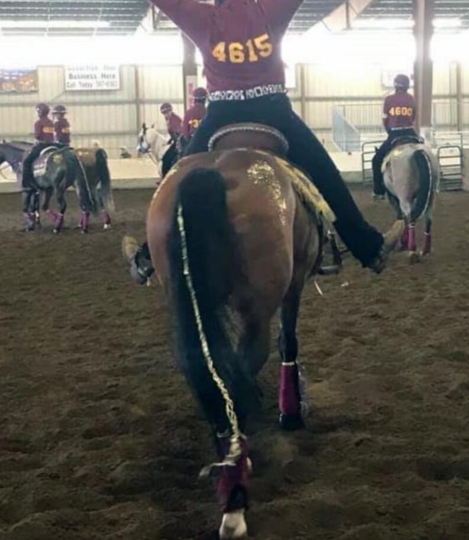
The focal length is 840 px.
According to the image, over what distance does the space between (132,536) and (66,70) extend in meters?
34.5

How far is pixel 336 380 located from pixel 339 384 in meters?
0.09

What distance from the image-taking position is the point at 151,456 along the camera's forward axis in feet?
13.7

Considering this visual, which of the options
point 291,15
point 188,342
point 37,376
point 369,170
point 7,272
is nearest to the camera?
point 188,342

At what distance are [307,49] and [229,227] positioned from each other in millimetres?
32728

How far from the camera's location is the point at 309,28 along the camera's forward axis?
35008 mm

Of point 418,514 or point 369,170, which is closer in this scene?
point 418,514

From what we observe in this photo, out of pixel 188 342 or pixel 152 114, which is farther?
pixel 152 114

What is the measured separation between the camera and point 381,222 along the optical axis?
14412 mm

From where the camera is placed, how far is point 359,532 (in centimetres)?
324

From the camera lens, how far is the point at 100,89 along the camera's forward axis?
118 ft

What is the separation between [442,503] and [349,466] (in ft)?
1.85

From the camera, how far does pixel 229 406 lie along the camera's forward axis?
3207 mm

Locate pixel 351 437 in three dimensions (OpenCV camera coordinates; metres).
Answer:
(0.60, 0.86, 4.32)

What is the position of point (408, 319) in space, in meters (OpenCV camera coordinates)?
(1.45, 0.41, 7.03)

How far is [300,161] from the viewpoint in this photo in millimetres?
4156

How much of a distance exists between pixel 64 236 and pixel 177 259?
1097cm

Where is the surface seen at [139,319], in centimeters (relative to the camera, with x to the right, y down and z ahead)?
(-84, 44, 751)

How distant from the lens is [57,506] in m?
3.62

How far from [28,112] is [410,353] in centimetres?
3231

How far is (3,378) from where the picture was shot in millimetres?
5678

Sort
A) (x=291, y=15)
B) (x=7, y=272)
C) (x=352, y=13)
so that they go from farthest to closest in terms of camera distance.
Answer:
1. (x=352, y=13)
2. (x=7, y=272)
3. (x=291, y=15)

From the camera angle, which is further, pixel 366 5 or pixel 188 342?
pixel 366 5
